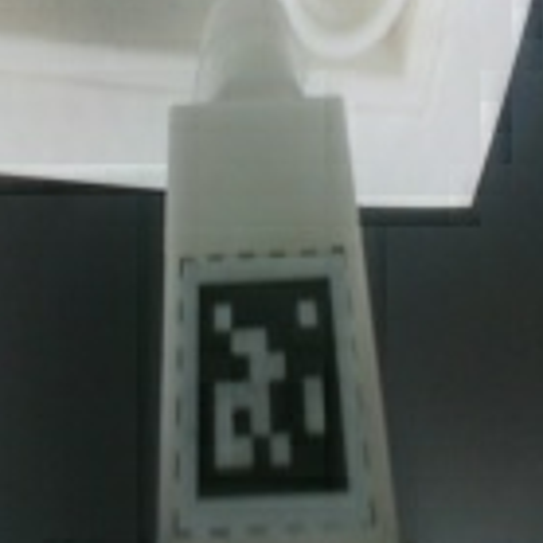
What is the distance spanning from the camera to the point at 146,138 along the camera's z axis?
169mm

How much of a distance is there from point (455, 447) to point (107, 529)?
0.174m

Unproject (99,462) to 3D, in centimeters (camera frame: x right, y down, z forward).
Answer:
(-8.2, 5.1, 29.0)

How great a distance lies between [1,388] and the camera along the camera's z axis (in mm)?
264

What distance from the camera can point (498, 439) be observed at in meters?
0.289

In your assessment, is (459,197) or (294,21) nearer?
(294,21)

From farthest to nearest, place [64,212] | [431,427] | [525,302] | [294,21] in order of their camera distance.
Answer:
1. [431,427]
2. [525,302]
3. [64,212]
4. [294,21]

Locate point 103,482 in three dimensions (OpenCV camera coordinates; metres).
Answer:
(-0.082, 0.058, 0.297)

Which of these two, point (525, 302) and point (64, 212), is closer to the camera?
point (64, 212)

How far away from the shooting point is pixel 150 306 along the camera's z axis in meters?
0.243

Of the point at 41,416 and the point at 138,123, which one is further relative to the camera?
the point at 41,416

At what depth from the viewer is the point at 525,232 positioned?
232 millimetres

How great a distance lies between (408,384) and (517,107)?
88 mm

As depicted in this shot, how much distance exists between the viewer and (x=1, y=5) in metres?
0.160

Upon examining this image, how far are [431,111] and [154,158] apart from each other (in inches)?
3.00

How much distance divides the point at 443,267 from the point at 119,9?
0.444 feet

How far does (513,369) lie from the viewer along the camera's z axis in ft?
0.877

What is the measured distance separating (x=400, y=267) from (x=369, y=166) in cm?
6.9

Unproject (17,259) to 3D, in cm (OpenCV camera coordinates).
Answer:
(-9.6, -0.2, 23.0)

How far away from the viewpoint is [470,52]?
0.160 m

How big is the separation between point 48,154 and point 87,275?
0.068m

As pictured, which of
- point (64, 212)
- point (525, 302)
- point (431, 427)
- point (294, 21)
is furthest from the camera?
point (431, 427)

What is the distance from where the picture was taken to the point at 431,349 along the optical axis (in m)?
0.260
